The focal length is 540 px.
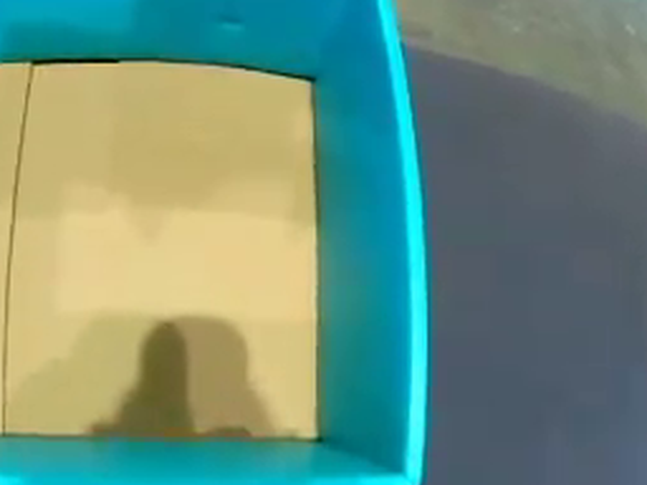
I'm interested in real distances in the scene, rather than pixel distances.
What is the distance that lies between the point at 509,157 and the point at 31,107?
1.270 feet

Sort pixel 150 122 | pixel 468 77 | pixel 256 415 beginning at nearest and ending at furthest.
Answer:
1. pixel 256 415
2. pixel 150 122
3. pixel 468 77

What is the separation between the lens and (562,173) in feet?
1.565

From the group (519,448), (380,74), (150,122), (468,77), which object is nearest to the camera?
(380,74)

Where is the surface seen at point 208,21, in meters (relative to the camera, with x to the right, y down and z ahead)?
(-0.068, -0.154, 0.339)

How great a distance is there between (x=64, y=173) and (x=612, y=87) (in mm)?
2015

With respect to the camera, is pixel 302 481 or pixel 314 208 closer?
pixel 302 481

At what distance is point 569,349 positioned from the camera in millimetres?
432

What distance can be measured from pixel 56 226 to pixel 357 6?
240mm

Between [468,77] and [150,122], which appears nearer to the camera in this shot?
[150,122]

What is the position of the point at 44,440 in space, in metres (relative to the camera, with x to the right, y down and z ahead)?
(-0.166, 0.115, 0.272)

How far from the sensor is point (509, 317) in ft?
1.368

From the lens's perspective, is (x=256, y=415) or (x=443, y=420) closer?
(x=256, y=415)

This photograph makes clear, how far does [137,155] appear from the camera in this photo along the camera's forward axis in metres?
0.353

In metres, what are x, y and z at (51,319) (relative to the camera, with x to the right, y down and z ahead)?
(-0.173, 0.045, 0.308)

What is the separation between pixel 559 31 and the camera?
174.9 cm

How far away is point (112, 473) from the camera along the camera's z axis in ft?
0.626

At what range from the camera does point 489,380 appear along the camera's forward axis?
0.398m

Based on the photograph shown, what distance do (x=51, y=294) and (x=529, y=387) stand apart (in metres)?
0.370

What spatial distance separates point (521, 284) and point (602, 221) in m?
0.138

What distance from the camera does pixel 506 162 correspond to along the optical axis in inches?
17.93

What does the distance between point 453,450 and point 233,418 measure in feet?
0.561

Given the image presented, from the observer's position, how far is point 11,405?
11.24 inches
